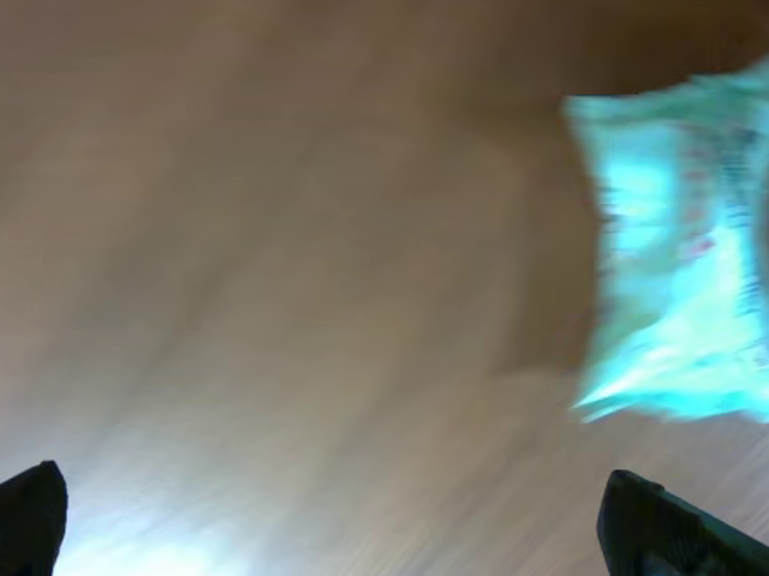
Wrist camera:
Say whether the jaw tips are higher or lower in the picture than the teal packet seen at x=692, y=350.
lower
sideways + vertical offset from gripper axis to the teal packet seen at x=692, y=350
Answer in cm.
11.6 to the right / 2.1 down
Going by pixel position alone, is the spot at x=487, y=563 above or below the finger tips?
below
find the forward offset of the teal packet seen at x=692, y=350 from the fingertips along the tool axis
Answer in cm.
8.4
